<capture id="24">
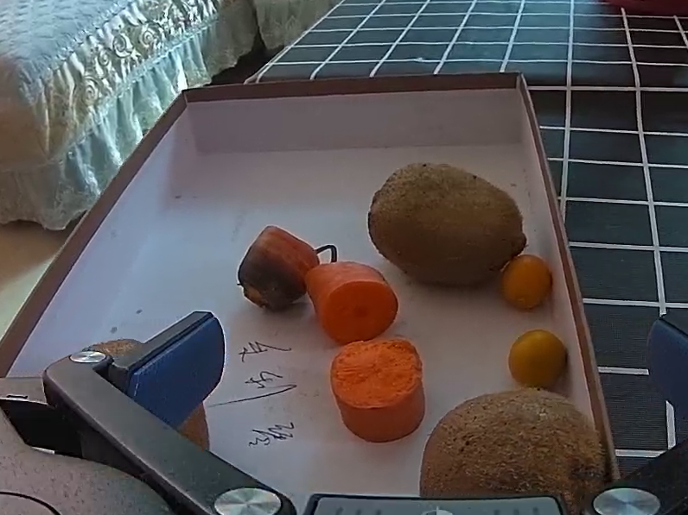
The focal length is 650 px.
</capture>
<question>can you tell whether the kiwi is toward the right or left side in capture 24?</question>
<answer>right</answer>
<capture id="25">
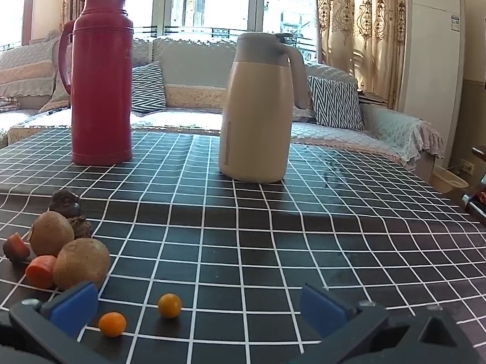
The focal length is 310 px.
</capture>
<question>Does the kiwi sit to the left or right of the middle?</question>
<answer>left</answer>
